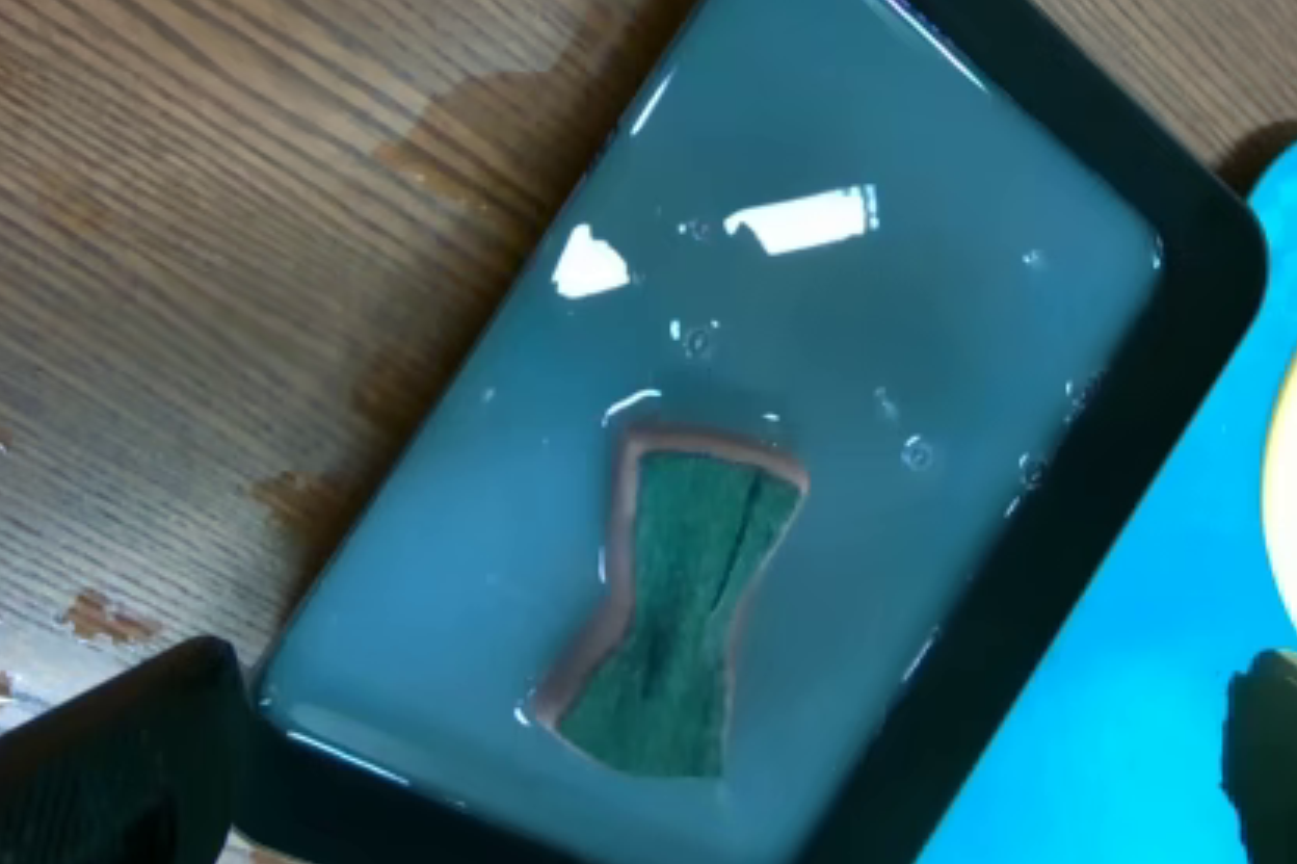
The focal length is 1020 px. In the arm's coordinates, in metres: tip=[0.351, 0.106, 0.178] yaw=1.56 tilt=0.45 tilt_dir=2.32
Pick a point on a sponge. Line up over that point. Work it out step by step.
Sponge: at (671, 591)
Where the gripper would land: (507, 366)
Error right in the image: about 0.039 m
Error up in the image: about -0.059 m
Image right, in the arm's axes = (cos(yaw), sin(yaw)) = (cos(1.56), sin(1.56)) = (0.011, 1.000)
Image up, in the arm's axes = (-sin(yaw), cos(yaw)) = (-1.000, 0.011)
Move = error right * image right + error up * image up = 0.039 * (0.011, 1.000) + (-0.059) * (-1.000, 0.011) = (0.059, 0.038) m
Goal = tip + move = (0.351, 0.106) + (0.059, 0.038) = (0.410, 0.144) m
Length of the move = sqrt(0.059^2 + 0.038^2) = 0.070 m
Lined up before moving (within 0.02 m)? 0.070 >= 0.02, so no
